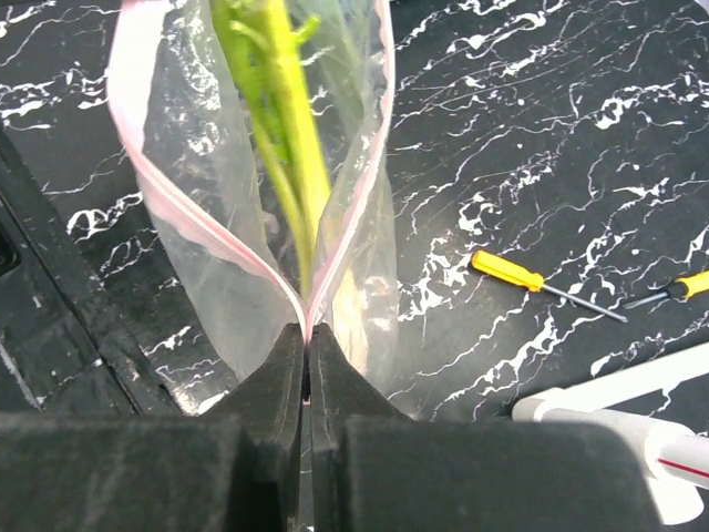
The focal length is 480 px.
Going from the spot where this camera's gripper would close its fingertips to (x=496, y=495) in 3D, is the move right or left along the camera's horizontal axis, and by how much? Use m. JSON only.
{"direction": "right", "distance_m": 0.024}

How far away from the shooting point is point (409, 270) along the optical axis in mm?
459

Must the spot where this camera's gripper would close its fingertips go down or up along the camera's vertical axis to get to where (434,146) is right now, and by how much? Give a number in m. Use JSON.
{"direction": "up", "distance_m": 0.139}

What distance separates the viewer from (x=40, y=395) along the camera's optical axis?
384mm

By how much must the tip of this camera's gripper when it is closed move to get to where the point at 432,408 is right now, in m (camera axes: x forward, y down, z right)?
(0.290, 0.108, 0.084)

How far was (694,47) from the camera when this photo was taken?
0.562 m

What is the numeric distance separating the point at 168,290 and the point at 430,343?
24.2 centimetres

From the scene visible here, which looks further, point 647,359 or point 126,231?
point 647,359

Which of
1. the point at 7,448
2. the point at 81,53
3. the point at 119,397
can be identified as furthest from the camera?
the point at 81,53

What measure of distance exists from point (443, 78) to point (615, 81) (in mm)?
190

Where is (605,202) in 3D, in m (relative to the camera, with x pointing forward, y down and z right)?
(0.507, -0.064, 0.252)

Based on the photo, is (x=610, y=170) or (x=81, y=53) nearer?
(x=81, y=53)

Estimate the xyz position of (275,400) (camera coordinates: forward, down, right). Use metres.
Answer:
(0.085, 0.024, -0.014)

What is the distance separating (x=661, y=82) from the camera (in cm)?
54.6

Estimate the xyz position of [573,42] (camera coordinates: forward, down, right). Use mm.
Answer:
(537, -240, 234)

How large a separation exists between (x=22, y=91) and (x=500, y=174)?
0.469 meters

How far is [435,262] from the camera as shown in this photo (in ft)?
1.525

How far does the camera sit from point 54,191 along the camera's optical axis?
1.367ft

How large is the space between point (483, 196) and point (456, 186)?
0.028 m

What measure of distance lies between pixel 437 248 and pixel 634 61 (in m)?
0.313

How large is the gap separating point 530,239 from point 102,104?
0.433 m

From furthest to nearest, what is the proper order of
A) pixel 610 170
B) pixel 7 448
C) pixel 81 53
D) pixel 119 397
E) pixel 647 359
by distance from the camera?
pixel 610 170, pixel 647 359, pixel 81 53, pixel 119 397, pixel 7 448

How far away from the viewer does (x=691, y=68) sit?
55.5cm

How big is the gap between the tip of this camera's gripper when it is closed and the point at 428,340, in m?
0.316

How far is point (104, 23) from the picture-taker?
453 millimetres

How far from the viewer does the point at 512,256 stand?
0.479 m

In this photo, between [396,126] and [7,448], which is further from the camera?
[396,126]
